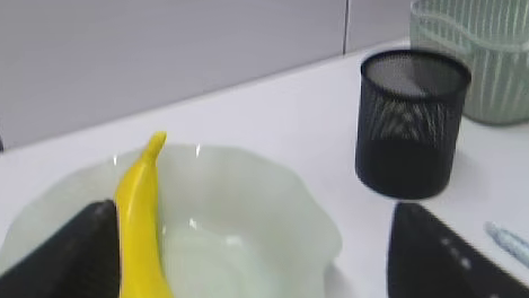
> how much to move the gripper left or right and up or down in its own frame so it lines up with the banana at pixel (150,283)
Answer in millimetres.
57 millimetres left / 153 millimetres down
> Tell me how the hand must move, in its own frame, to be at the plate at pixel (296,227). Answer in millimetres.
34 millimetres right / 142 millimetres down / 215 millimetres forward
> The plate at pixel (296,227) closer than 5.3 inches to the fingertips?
No
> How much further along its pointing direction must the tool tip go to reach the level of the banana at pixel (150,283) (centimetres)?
17.2 centimetres
